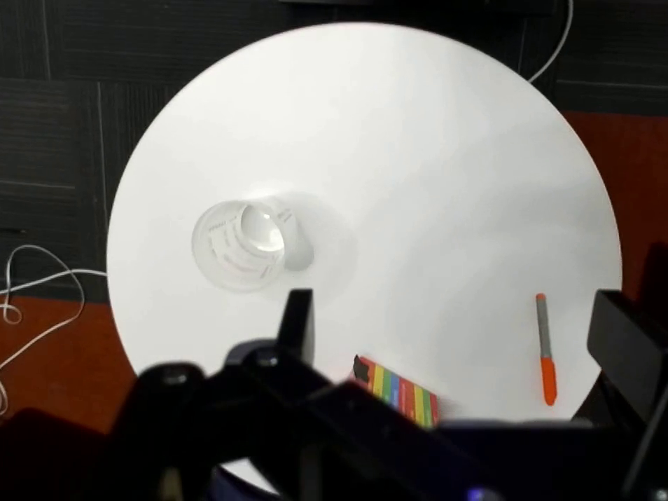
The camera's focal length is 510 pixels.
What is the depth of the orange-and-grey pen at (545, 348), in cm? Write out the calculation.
Actual span ≈ 13.8 cm
Opposite edges: (540, 293), (551, 405)
Apparent span = √((551 − 540)² + (405 − 293)²) = 113 px
Depth = focal length × actual span ÷ apparent span = 510 × 13.8 ÷ 113 = 62.3 cm
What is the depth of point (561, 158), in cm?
55.3
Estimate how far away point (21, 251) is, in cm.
150.7
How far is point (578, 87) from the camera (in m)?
1.241
